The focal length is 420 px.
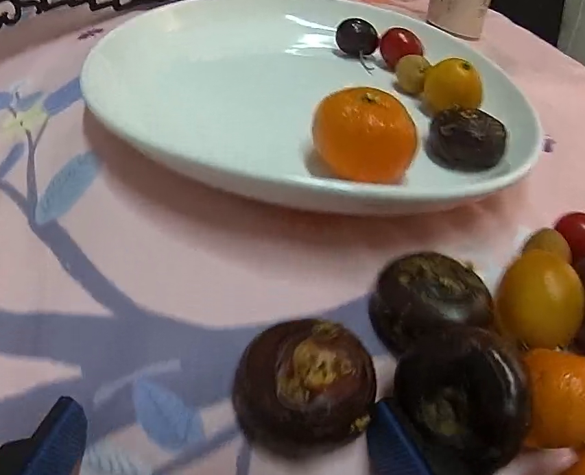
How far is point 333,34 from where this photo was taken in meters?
0.301

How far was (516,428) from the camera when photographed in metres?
0.087

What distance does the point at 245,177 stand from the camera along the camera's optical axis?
13.5cm

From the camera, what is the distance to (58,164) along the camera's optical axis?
7.13 inches

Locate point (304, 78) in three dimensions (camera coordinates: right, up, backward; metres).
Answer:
(0.010, 0.100, -0.252)

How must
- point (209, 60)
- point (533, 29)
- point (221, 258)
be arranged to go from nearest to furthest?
point (221, 258) → point (209, 60) → point (533, 29)

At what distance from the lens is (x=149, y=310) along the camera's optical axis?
13.4 centimetres

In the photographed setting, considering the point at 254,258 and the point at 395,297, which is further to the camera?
the point at 254,258

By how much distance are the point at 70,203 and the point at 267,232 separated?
87 mm

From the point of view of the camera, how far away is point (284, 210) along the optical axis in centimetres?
17.1

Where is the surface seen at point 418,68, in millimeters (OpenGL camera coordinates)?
(80, 104, -238)

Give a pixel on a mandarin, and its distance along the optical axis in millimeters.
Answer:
(365, 141), 160 millimeters

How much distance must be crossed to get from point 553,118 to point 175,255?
30.6 cm

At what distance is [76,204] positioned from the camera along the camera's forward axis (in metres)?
0.164

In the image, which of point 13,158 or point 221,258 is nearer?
point 221,258

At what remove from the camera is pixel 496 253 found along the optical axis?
0.563 feet

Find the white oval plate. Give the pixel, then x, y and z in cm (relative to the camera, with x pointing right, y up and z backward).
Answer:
[224, 127], at (-3.2, 5.5, -20.3)

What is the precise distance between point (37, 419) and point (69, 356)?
0.079ft

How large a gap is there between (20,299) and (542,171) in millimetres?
280
